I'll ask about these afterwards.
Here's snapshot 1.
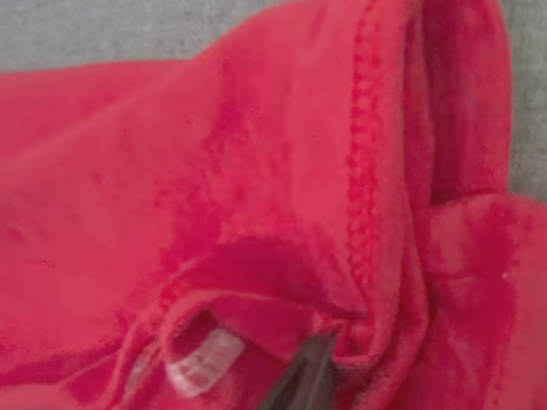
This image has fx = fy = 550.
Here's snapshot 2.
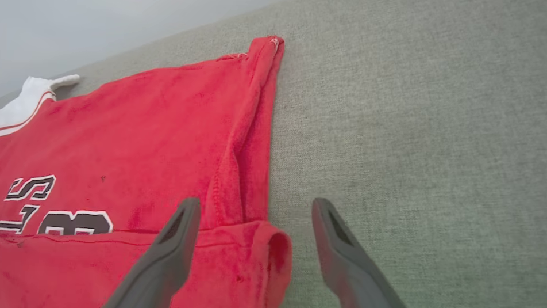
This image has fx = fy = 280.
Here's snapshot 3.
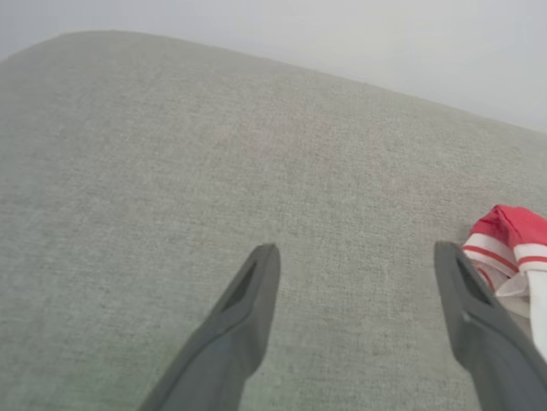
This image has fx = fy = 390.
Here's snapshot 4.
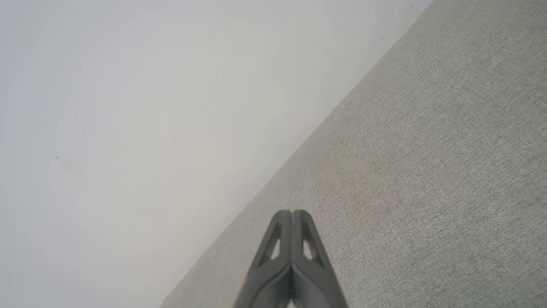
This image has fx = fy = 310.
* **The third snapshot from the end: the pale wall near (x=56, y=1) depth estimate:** 0.412 m
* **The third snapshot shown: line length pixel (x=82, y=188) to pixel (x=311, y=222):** 0.123 m
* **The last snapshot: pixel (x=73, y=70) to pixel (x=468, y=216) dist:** 0.586 m
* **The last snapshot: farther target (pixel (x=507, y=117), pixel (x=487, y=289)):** pixel (x=507, y=117)
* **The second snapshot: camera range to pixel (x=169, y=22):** 0.455 m
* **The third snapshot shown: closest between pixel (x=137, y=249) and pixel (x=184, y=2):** pixel (x=137, y=249)
